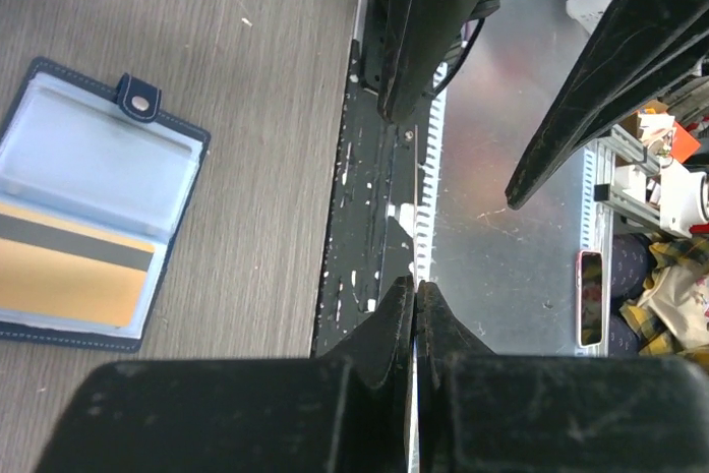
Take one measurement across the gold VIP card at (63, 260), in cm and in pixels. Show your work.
Real size ≈ 5.4 cm
Edges: (51, 315), (72, 223)
Size in the image = √((72 − 51)² + (315 − 223)²) = 94 px
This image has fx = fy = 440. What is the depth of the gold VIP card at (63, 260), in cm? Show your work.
Distance = focal length × real size / size in the image = 440 × 5.4 / 94 = 25.3 cm
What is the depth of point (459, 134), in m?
0.519
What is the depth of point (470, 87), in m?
0.536
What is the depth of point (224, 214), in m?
0.330
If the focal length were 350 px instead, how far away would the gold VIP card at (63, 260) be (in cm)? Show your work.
Distance = focal length × real size / size in the image = 350 × 5.4 / 94 = 20.1 cm
